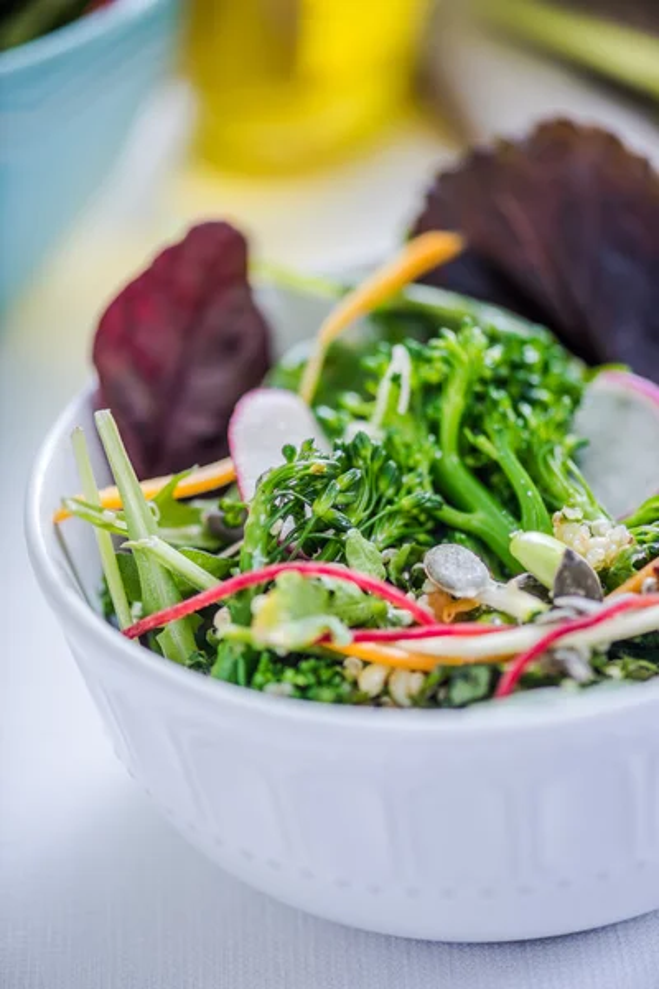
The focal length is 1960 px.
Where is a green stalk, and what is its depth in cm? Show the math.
Position in the image: (144, 529)
Edges: (104, 411), (183, 665)
Apparent size = sqrt((183 - 104)**2 + (665 - 411)**2) = 266 px
Physical size ~ 4.8 cm
Distance from the camera = focal length * physical size / apparent size = 1960 * 4.8 / 266 = 35.4 cm
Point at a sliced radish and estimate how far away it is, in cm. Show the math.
Position in the image: (269, 434)
Edges: (236, 475), (299, 398)
Apparent size = sqrt((299 - 236)**2 + (475 - 398)**2) = 99 px
Physical size ~ 2.0 cm
Distance from the camera = focal length * physical size / apparent size = 1960 * 2.0 / 99 = 39.6 cm
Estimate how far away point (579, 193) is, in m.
0.46
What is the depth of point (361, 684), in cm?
32.5
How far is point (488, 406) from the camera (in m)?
0.39
